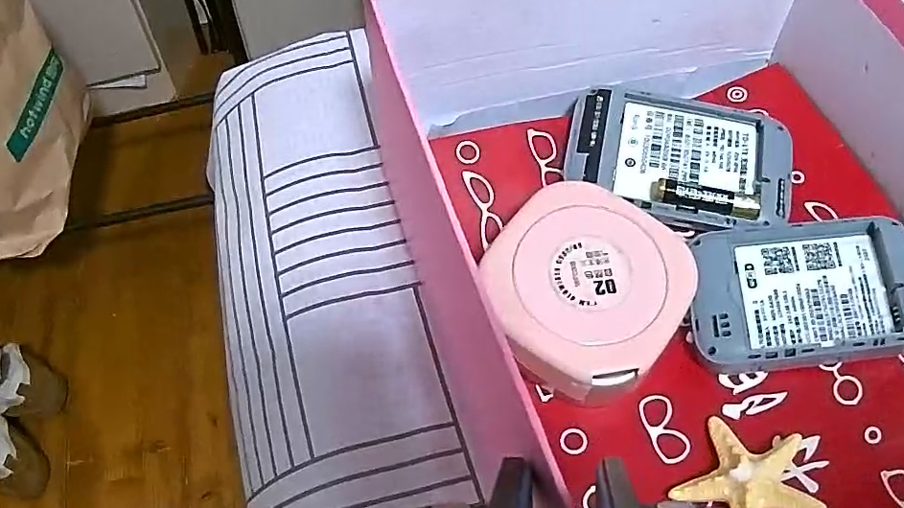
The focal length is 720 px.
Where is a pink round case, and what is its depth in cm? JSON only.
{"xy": [587, 283], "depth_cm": 25.8}
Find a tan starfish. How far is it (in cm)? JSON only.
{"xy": [747, 481], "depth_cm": 24.2}
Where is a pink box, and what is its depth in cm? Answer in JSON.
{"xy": [486, 35], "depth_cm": 26.9}
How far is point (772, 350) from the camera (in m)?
0.267
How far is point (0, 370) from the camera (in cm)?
84.2
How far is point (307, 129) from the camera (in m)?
0.325
